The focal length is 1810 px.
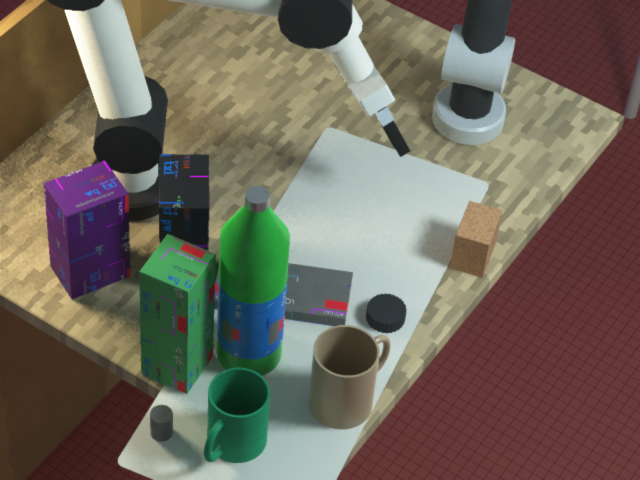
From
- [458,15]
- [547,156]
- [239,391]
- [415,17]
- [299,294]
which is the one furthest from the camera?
[458,15]

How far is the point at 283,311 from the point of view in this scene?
234.7 cm

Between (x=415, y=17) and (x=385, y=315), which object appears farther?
(x=415, y=17)

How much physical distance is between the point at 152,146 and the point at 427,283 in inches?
16.88

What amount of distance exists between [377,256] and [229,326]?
1.021 feet

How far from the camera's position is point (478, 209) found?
8.322 feet

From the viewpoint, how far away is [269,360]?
94.20 inches

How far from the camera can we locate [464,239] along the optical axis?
250.2 cm

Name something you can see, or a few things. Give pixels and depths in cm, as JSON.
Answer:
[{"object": "box", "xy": [88, 229], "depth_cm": 239.0}, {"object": "cylinder", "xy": [161, 423], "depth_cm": 229.9}]

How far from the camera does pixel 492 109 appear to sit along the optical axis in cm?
272.6

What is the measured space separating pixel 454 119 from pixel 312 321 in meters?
0.431

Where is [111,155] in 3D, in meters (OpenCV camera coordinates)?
(-0.287, -0.116, 2.489)

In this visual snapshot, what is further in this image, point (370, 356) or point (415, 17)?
point (415, 17)

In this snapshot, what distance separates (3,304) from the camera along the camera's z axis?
8.167 feet

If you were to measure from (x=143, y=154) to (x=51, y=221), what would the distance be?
0.163 m

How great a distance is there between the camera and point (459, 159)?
2.701 metres

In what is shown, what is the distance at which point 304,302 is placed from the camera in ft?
8.109

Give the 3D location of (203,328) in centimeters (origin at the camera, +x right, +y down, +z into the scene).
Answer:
(-15.1, 11.5, 233.8)
